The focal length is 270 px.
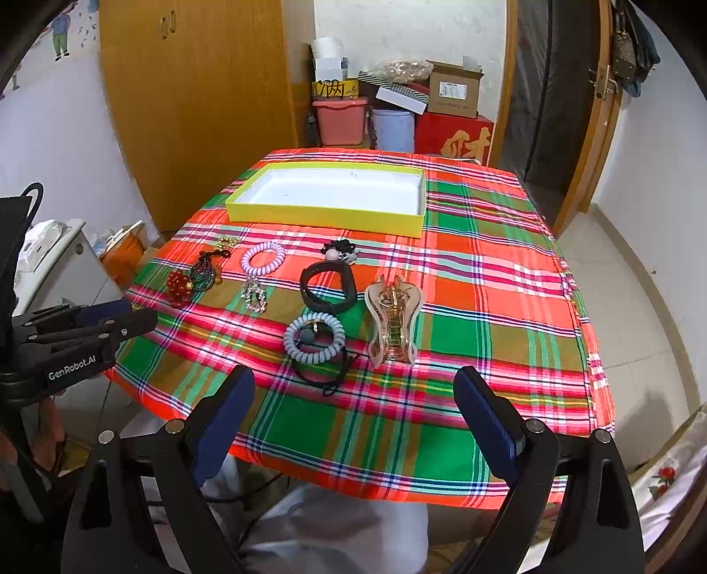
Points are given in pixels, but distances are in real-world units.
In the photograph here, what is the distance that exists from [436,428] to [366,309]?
0.127 metres

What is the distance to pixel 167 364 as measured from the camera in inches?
8.61

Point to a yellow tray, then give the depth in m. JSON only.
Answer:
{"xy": [323, 217], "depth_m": 0.336}

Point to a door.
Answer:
(591, 134)

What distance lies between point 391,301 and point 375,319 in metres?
0.022

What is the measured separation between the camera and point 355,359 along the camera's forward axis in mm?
224

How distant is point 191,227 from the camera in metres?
0.374

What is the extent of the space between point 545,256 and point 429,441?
0.967 ft

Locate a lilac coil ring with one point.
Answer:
(263, 258)

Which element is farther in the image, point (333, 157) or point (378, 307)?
point (333, 157)

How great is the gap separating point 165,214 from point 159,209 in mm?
44

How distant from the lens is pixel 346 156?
0.522 m

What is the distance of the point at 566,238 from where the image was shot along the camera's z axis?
1212 mm

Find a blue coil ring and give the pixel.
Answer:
[315, 338]

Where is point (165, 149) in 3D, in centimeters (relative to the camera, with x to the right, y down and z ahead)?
(-74.8, -59.0, 78.2)

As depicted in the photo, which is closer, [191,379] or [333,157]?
[191,379]

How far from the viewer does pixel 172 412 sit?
0.189 meters

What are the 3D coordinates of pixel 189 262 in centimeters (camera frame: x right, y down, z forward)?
(-22.1, -4.6, 32.0)

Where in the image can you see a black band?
(328, 287)

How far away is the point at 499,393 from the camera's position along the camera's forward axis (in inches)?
7.72

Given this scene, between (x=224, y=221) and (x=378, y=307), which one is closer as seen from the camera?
(x=378, y=307)

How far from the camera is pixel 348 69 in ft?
2.874
